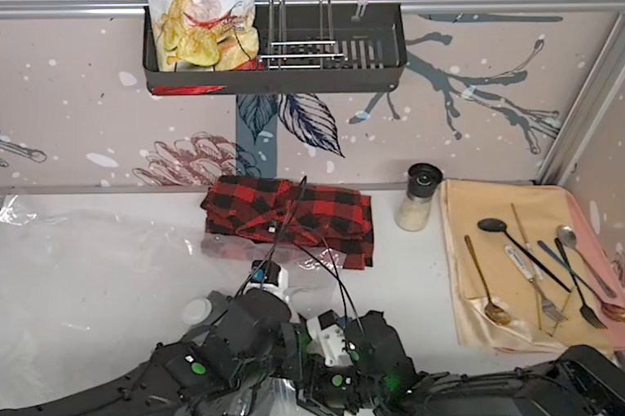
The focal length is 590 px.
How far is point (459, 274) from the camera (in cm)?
107.4
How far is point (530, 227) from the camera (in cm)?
115.9
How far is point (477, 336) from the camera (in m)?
1.000
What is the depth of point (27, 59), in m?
1.078
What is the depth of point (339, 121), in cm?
119.3
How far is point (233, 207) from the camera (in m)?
1.163
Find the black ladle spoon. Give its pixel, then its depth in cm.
(491, 225), 115.6 cm
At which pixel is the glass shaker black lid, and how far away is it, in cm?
(416, 209), 113.9 cm
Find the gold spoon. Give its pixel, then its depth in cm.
(495, 313), 101.8 cm
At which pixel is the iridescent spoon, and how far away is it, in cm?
(613, 311), 101.9 cm
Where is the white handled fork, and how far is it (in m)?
(519, 261), 1.092 m
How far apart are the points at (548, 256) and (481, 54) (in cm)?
39.5
